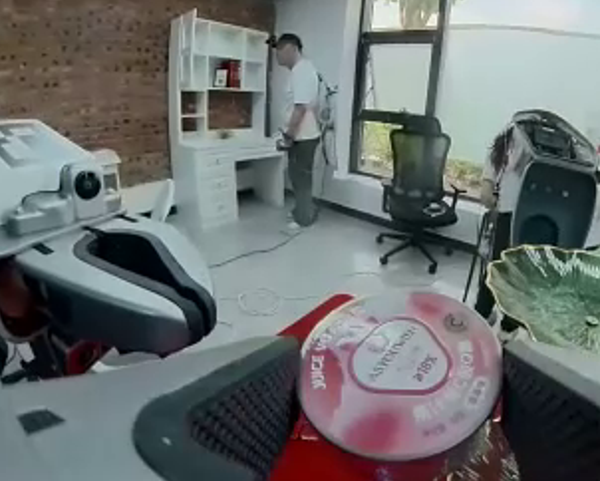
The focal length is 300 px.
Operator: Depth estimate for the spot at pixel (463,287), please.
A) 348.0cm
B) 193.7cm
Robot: B) 193.7cm
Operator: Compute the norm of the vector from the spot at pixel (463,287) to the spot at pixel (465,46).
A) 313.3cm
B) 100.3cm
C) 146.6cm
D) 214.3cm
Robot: D) 214.3cm
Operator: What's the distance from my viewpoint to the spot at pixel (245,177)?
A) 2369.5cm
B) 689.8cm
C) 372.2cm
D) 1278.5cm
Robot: C) 372.2cm
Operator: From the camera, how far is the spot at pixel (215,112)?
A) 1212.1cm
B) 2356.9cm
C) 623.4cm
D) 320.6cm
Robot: D) 320.6cm
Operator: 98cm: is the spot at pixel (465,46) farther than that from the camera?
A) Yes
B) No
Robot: A) Yes
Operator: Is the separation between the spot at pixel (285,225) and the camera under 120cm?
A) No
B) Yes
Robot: A) No
